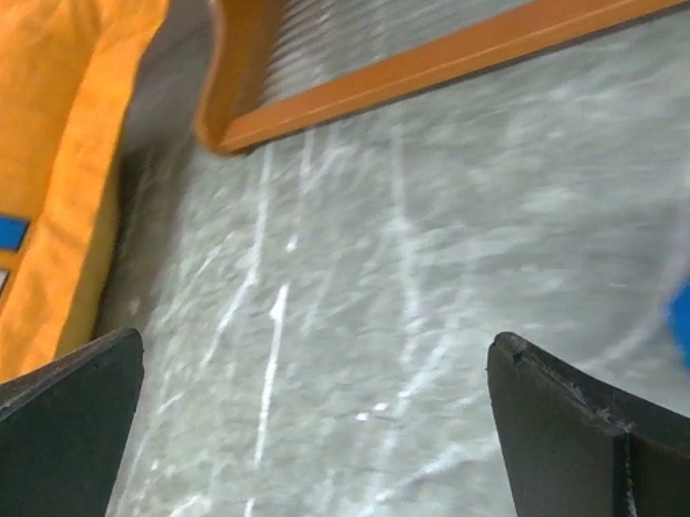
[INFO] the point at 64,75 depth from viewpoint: 42.9 centimetres
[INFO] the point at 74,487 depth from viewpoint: 11.0 centimetres
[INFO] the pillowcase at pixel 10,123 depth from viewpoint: 40.9 centimetres
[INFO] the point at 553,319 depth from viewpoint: 21.6 centimetres
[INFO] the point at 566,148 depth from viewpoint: 23.5 centimetres
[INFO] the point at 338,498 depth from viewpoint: 25.7 centimetres
